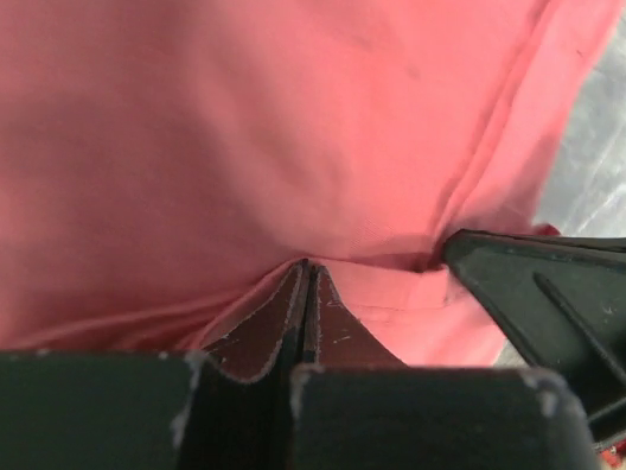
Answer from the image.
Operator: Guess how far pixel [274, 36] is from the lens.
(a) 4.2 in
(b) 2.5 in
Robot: (a)
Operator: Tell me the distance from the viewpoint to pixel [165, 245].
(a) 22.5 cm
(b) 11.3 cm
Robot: (b)
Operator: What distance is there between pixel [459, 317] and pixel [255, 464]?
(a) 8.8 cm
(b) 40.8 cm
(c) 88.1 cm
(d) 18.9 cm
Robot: (d)
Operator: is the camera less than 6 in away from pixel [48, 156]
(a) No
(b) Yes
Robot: (b)
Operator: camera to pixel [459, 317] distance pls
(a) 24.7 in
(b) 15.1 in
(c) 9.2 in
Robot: (c)
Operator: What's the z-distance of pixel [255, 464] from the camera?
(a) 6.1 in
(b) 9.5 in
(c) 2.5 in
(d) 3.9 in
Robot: (c)
